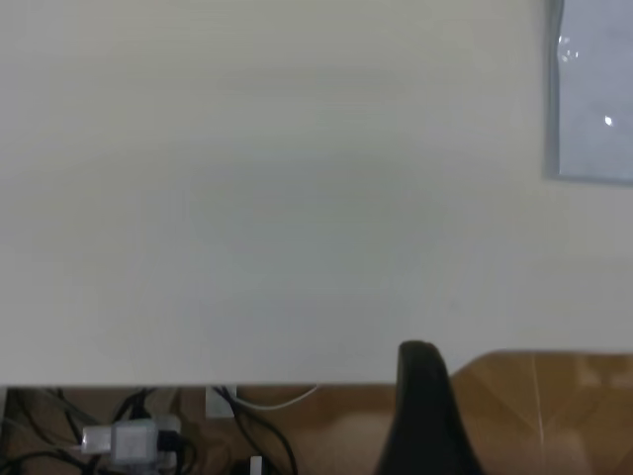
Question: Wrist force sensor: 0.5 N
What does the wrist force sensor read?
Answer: The wrist force sensor reads 0.5 N.

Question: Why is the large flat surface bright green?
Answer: It's not green; it's whitish.

Question: I want the one farther from the camera, the spot at pixel column 554, row 406 or the surface at column 23, row 258.
Answer: The spot at pixel column 554, row 406.

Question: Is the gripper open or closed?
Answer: Can't tell from this view

Question: Give me the depth of the surface at column 76, row 180.
Answer: Approx. 47.5 centimetres.

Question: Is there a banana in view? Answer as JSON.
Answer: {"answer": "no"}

Question: Compute the depth of the spot at pixel column 593, row 89 in camera coordinates.
Answer: Approx. 51.2 centimetres.

